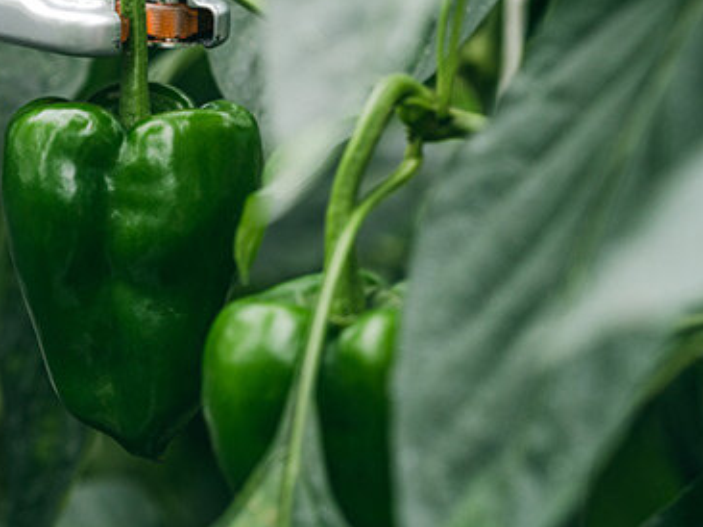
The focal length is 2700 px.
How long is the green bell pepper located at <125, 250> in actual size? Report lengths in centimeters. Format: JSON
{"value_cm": 9.5}
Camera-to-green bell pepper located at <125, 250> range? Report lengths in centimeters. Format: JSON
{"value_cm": 71.1}
